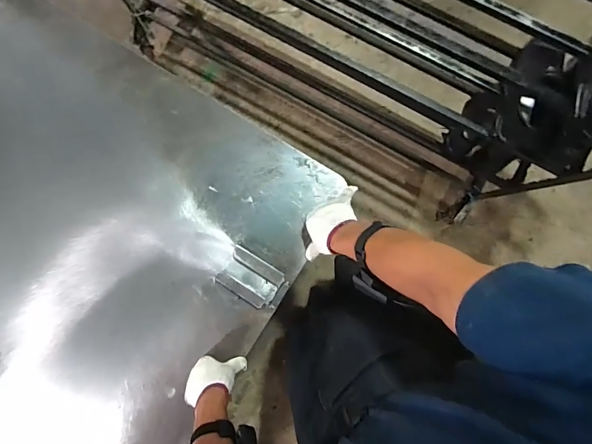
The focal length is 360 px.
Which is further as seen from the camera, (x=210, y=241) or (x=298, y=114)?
(x=298, y=114)

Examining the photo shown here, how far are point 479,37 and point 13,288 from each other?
1.425 metres

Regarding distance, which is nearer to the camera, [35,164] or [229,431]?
[229,431]

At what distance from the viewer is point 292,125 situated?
58.46 inches

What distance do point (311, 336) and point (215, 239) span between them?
0.298 metres

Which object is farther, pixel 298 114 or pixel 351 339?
pixel 298 114

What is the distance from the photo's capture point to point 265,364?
4.796ft

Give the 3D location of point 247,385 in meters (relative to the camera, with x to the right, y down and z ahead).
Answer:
(-0.205, 0.688, 1.511)

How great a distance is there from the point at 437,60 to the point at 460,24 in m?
0.112

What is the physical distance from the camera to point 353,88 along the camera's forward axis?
1502 mm

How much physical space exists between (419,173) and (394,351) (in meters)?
1.105

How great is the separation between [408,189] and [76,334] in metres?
1.234

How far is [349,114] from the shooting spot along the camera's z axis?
1500 mm

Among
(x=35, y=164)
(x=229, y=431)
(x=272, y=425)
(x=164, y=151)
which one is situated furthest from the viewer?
(x=272, y=425)

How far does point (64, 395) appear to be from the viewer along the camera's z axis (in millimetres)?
766

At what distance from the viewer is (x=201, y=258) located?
76.3cm

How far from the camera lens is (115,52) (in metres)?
0.743

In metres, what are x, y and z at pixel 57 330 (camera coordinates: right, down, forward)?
(-0.530, 0.242, 0.760)

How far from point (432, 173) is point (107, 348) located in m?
1.278

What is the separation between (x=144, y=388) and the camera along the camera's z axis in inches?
29.37

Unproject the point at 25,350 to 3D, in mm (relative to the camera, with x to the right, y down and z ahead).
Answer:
(-609, 290, 764)

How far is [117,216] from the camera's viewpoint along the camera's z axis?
43.22 inches

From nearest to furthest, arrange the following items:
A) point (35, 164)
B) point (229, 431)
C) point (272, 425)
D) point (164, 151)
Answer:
point (229, 431) < point (164, 151) < point (35, 164) < point (272, 425)
